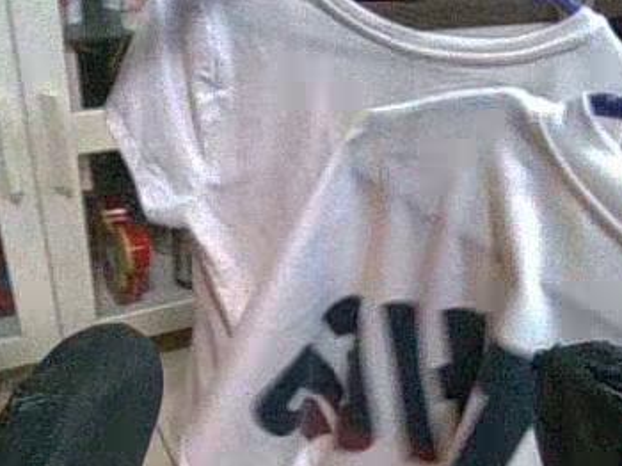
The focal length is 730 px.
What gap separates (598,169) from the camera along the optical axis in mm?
300

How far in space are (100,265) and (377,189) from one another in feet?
2.932

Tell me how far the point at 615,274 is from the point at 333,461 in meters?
0.221

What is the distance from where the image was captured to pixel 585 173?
0.995 ft

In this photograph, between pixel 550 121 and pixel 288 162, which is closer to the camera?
pixel 550 121

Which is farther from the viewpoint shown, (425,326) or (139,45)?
(139,45)

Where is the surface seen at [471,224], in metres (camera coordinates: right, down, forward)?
(0.075, -0.003, 0.344)

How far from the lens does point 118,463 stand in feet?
0.256

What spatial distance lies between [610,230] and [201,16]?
33.5 centimetres

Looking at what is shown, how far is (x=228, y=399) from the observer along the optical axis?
1.449ft

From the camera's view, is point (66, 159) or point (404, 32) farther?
point (66, 159)

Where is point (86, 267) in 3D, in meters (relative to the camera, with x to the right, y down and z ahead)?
(-0.358, 0.055, 1.131)

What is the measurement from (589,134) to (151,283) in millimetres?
1009

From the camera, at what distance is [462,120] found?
0.339 metres

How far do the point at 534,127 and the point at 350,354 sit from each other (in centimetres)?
16.9

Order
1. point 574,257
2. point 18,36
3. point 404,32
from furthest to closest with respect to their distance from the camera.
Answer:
point 18,36, point 404,32, point 574,257

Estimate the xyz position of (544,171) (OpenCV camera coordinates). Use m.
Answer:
(0.100, -0.026, 0.316)

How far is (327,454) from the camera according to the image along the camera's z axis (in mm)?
449

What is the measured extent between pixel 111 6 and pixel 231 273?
0.593 metres

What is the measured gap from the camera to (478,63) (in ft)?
1.621

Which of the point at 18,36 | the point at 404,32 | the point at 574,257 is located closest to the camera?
the point at 574,257

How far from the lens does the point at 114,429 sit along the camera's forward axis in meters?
0.078

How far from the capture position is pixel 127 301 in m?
1.218
